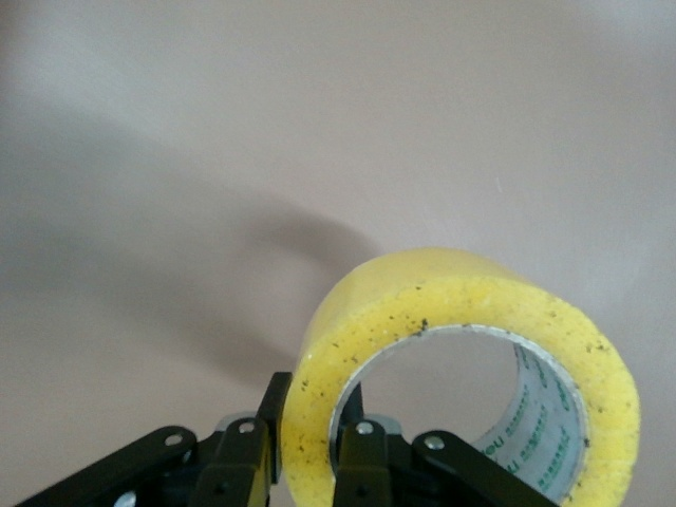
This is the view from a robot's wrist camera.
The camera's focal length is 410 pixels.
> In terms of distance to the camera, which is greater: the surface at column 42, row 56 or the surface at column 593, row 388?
surface at column 42, row 56
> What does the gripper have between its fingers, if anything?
The gripper is holding a roll of yellow tape by its rim.
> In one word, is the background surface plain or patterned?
Plain
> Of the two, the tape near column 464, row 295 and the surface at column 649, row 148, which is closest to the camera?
tape near column 464, row 295
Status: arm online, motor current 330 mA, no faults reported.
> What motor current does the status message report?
330 mA
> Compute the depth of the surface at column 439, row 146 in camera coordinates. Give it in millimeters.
267
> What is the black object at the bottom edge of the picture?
It is a black gripper with jointed fingers and metal screws.
